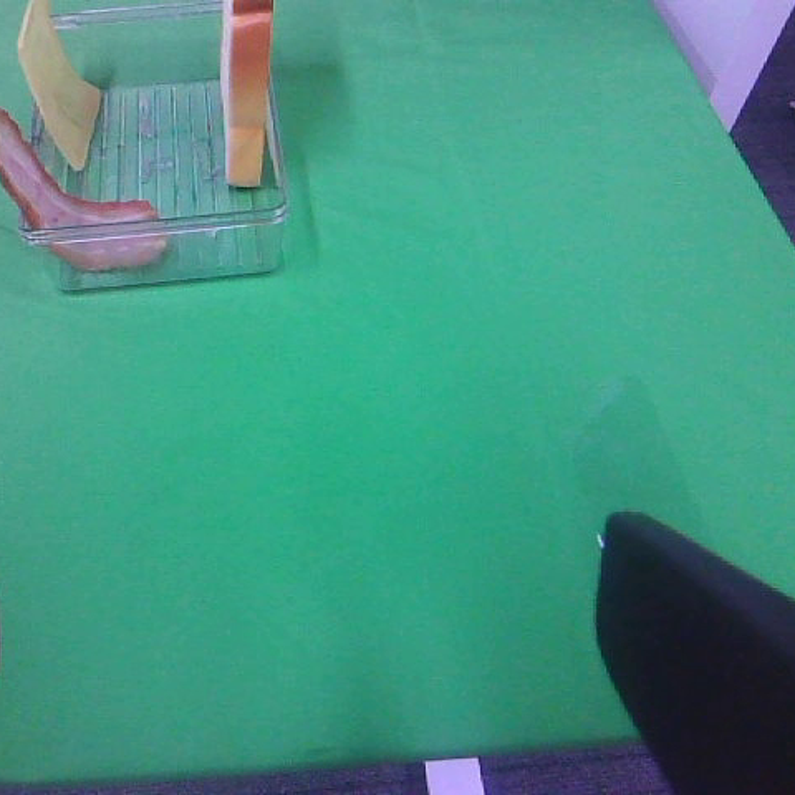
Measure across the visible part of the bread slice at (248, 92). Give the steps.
Real span ≈ 2.3 cm
Edge pixels: (223, 91), (267, 94)
Apparent span = √((267 - 223)² + (94 - 91)²) = 44 px
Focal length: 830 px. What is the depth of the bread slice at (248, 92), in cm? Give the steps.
Depth = focal length · real span / apparent span = 830 · 2.3 / 44 = 43.4 cm
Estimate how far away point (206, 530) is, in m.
0.36
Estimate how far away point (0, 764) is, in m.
0.31
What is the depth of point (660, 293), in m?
0.43
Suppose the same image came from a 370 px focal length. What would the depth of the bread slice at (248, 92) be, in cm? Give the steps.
Depth = focal length · real span / apparent span = 370 · 2.3 / 44 = 19.3 cm
